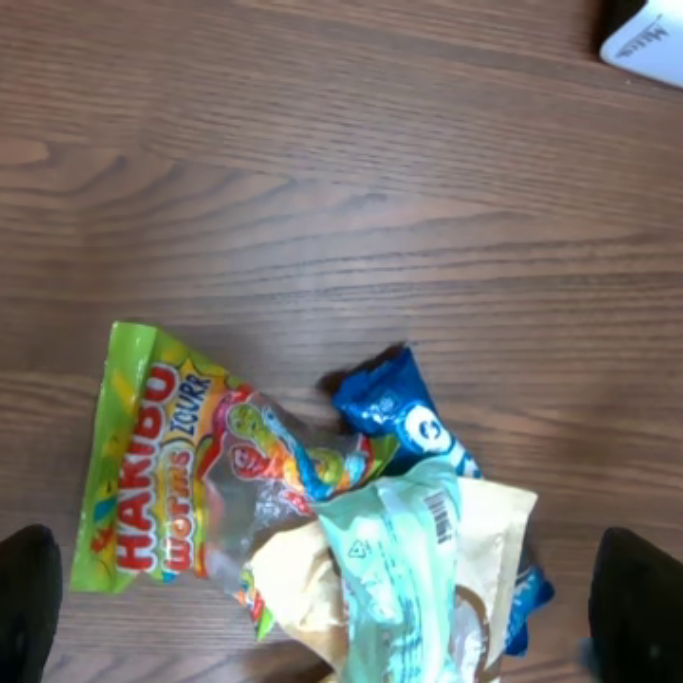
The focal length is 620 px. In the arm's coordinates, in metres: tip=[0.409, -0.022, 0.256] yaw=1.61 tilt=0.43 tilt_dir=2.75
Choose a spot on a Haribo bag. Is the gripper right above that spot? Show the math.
Haribo bag: pixel (154, 473)
Where the gripper would land: (230, 375)
Offset right in the picture ≈ -0.040 m
Offset up in the picture ≈ -0.048 m
Picture right, in the arm's axes = (cos(yaw), sin(yaw)) = (cos(1.61), sin(1.61)) = (-0.039, 0.999)
Picture up, in the arm's axes = (-sin(yaw), cos(yaw)) = (-0.999, -0.039)
Move = offset right × picture right + offset up × picture up = -0.040 × (-0.039, 0.999) + (-0.048) × (-0.999, -0.039) = (0.050, -0.038) m
Goal = tip + move = (0.409, -0.022) + (0.050, -0.038) = (0.459, -0.060) m
Length of the move = √(0.050² + (-0.038)²) = 0.063 m
Lined up (within 0.02 m)? 0.063 ≥ 0.02, so no
